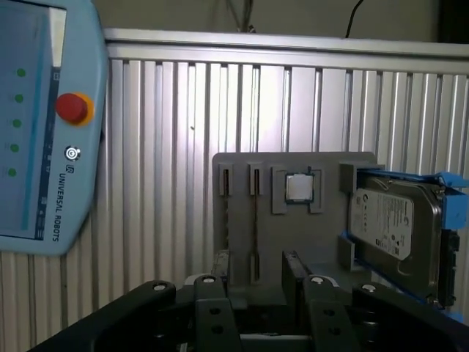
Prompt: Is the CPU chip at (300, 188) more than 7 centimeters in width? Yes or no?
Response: No

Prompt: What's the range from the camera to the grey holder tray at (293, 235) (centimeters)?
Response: Depth: 36.6 centimeters.

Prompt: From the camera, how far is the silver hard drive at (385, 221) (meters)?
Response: Its depth is about 0.287 meters.

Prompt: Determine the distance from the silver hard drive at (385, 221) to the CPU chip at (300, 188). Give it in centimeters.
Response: Close to 10.1 centimeters.

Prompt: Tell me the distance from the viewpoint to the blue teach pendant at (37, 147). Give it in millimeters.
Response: The camera is 321 millimeters from the blue teach pendant at (37, 147).

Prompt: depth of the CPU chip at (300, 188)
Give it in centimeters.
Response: 35.1 centimeters or so.

